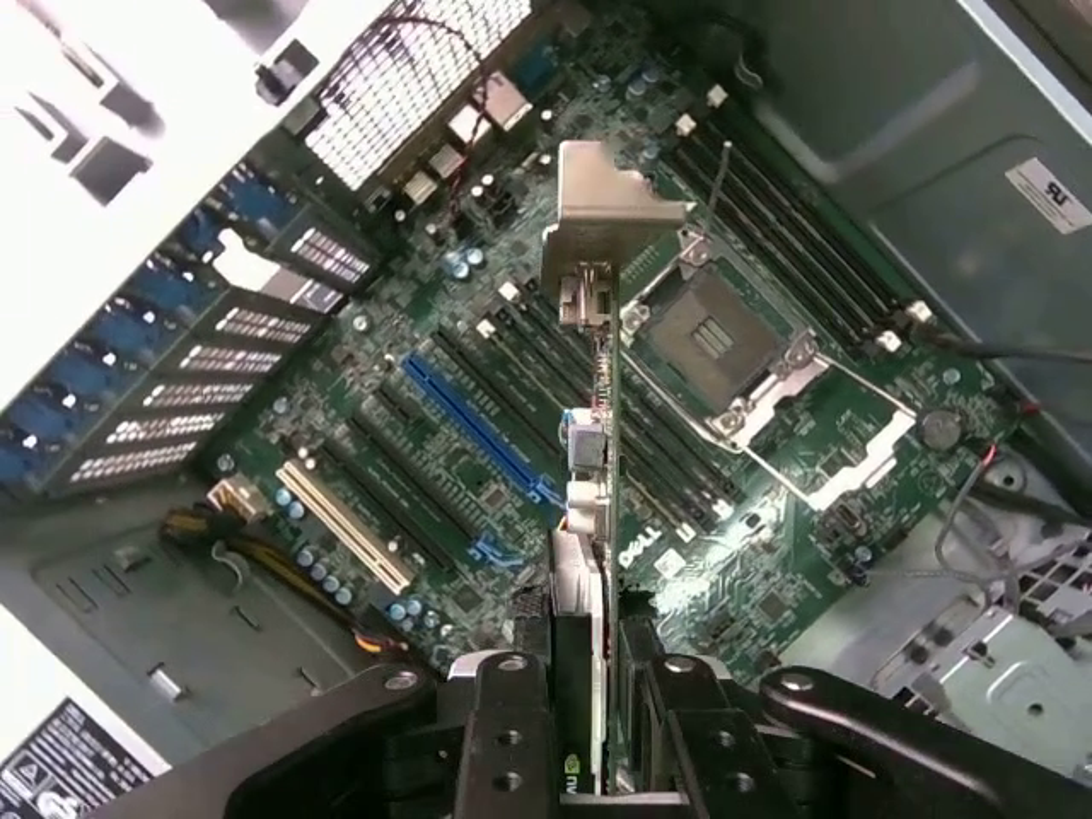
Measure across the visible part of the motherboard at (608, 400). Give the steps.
Actual size ≈ 30.5 cm
Opposite edges: (389, 620), (818, 192)
Size in pixels = √((818 - 389)² + (620 - 192)²) = 606 px
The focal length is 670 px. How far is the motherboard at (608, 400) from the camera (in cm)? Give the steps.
Distance = focal length × actual size / size in pixels = 670 × 30.5 / 606 = 33.7 cm
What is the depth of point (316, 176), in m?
0.253
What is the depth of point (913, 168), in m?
0.275
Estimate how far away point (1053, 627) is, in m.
0.284
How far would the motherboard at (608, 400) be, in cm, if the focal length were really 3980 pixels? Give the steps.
Distance = focal length × actual size / size in pixels = 3980 × 30.5 / 606 = 200.3 cm
